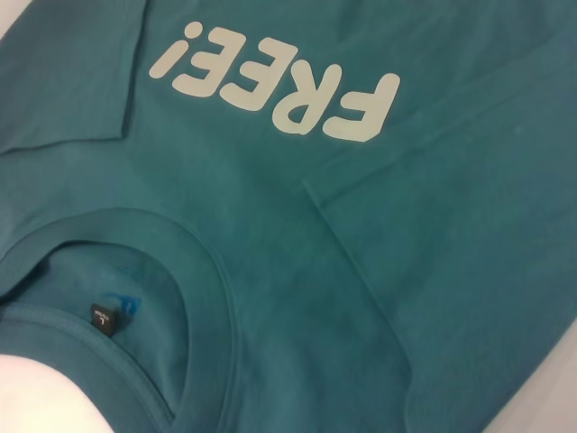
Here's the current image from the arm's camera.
Prompt: Give me the depth of point (217, 187). Use inches. A rough figure will do. Number only.
Response: 13

Prompt: Roughly how far is point (549, 202) from point (465, 62) in the actual scene in inches? A rough figure will do. Number only.
Response: 4

Prompt: Is point (393, 37) more in the foreground than point (549, 202)? (Y/N)
Response: N

Prompt: From the camera, how far is point (532, 91) in inches? A rough figure will do. Number only.
Response: 11

Prompt: What's the camera's distance to point (465, 62) in inches? A rough figure will do. Number only.
Response: 12

